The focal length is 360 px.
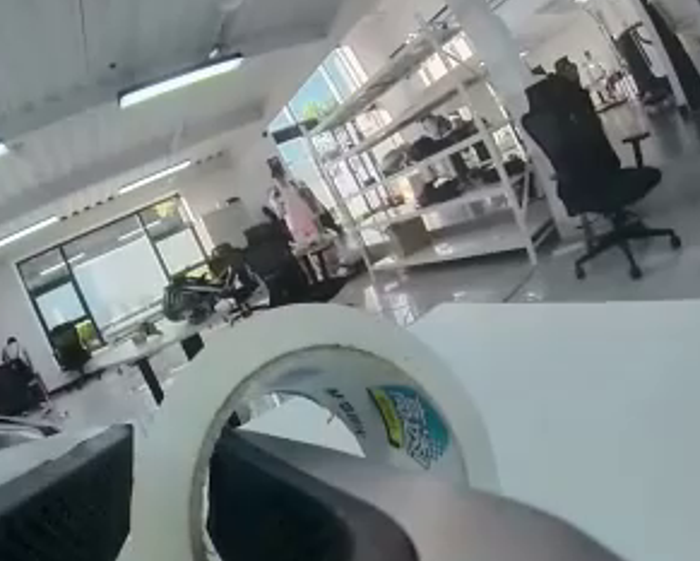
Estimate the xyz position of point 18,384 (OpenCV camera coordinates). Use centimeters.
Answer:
(-328.3, 123.1, 264.2)

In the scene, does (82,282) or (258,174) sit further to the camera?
(258,174)

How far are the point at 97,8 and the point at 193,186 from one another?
2.950 metres

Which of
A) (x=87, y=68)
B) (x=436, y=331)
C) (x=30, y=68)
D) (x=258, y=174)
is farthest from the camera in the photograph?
(x=258, y=174)

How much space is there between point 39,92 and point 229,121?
9.028 ft

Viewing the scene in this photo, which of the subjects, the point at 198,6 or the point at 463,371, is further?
the point at 198,6

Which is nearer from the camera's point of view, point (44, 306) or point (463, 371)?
point (463, 371)

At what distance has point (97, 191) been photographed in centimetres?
364.5

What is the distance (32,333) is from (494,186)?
5.285 metres

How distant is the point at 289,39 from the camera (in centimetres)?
333.3

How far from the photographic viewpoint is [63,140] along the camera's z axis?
2616 mm

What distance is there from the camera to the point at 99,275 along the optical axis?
3.804 metres

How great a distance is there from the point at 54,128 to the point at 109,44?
944mm

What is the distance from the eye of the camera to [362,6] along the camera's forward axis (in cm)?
345.5

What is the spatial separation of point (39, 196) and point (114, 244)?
3.801 ft

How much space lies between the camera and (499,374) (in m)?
0.521

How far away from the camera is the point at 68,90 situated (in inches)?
80.09

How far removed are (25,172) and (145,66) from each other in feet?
6.055

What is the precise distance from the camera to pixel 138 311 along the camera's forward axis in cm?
403.2

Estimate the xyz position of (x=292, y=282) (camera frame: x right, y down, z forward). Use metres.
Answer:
(-0.468, 0.023, 3.073)

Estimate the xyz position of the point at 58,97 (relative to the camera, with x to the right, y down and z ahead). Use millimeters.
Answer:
(-2185, -1515, 2022)

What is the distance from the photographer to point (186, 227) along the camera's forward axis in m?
4.312

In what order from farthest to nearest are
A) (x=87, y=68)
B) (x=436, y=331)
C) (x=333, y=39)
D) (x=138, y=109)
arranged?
(x=333, y=39) > (x=138, y=109) > (x=87, y=68) > (x=436, y=331)
